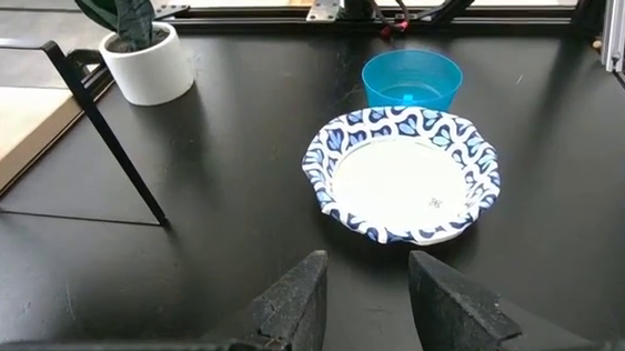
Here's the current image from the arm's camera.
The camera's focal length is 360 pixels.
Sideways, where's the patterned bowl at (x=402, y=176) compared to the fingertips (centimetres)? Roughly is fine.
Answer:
right by 6cm
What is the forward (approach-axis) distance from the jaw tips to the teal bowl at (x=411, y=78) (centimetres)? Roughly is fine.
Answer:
41cm
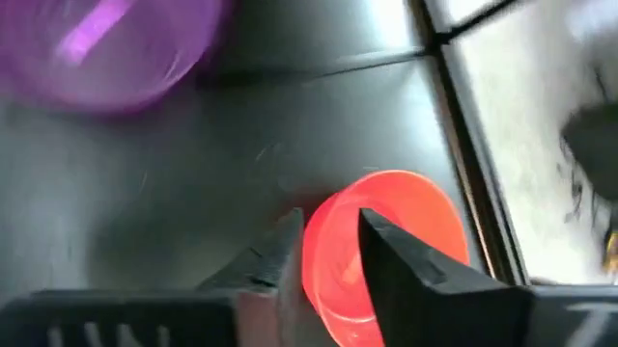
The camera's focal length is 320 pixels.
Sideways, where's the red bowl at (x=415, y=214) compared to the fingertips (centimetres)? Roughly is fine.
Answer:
right by 6cm
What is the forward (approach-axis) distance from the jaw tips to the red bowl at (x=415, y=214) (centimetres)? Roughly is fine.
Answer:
10cm
